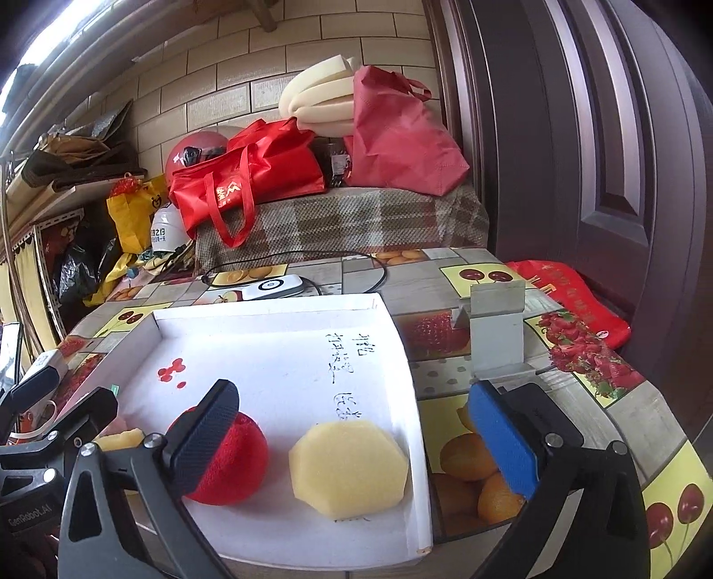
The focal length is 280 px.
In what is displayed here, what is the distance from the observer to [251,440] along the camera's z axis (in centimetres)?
12.8

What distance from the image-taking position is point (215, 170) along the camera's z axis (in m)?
0.551

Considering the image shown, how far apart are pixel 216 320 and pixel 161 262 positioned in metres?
0.585

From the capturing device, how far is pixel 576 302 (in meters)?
0.429

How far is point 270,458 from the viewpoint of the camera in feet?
0.518

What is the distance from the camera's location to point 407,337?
11.08 inches

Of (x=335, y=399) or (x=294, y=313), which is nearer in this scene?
(x=335, y=399)

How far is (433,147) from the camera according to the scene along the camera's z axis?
48.5cm

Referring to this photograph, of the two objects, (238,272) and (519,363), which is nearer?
(519,363)

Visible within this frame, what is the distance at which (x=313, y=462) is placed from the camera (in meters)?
0.130

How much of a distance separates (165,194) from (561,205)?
3.854 ft

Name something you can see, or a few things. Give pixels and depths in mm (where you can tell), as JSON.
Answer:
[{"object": "dark door", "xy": [624, 178]}, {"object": "fruit-print tablecloth", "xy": [579, 401], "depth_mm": 157}, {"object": "red plush apple", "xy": [241, 463], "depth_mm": 116}, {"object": "tray", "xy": [393, 358]}, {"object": "grey folded card stand", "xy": [495, 330], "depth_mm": 215}]

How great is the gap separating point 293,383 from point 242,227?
0.481m

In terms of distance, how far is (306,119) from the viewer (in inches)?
22.75

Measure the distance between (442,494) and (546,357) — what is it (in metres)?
0.170

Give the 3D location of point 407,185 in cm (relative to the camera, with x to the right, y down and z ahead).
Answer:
(11.1, -24.4, 53.0)

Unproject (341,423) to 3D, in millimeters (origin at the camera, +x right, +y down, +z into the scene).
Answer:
(-7, 72, 154)
